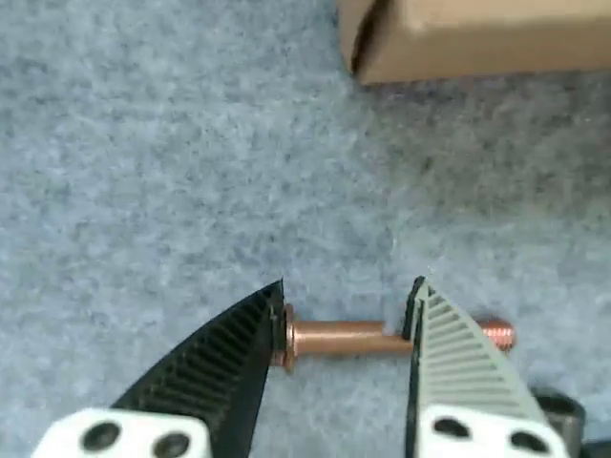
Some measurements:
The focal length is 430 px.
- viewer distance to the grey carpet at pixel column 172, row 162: 127 mm
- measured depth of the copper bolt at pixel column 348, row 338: 128 mm
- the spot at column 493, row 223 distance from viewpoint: 127 mm
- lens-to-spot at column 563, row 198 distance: 126 mm
